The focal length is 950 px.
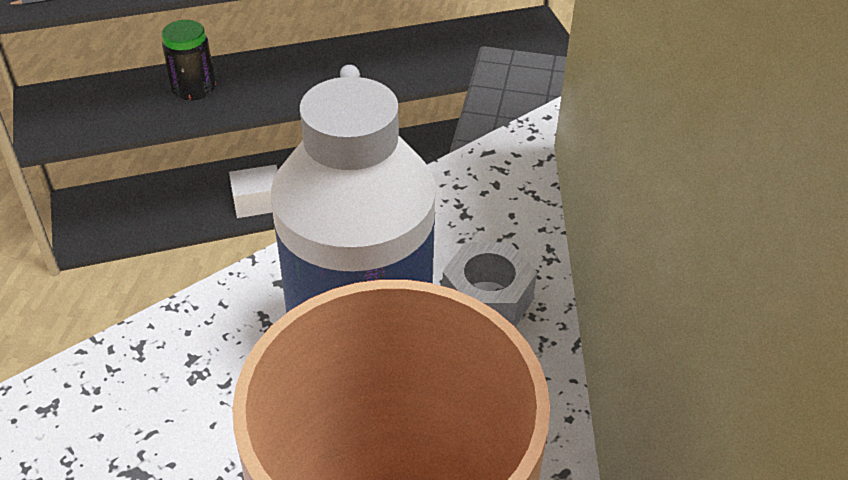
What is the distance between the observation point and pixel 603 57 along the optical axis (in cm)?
33.3

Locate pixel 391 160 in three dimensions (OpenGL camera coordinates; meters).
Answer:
(-0.010, 0.025, -0.298)

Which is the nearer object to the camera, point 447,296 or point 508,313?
point 447,296

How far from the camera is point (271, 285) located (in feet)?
1.276

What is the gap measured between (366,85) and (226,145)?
147.0 cm

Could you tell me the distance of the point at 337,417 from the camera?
277 millimetres

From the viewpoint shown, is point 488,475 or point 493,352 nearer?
point 493,352

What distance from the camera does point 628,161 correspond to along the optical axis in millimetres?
291

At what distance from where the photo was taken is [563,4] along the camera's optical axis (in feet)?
6.812

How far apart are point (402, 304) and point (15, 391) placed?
0.181 m

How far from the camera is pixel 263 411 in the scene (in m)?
0.239

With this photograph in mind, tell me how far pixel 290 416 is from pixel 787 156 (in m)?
0.150

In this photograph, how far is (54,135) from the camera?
1.384m

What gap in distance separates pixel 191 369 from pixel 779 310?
0.246 metres

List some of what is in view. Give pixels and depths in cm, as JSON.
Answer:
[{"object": "nut", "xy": [493, 270], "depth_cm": 38.6}]

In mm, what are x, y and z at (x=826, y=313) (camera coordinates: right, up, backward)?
(62, -11, -148)

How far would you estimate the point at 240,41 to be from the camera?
6.427 ft

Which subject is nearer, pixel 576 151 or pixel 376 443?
pixel 376 443
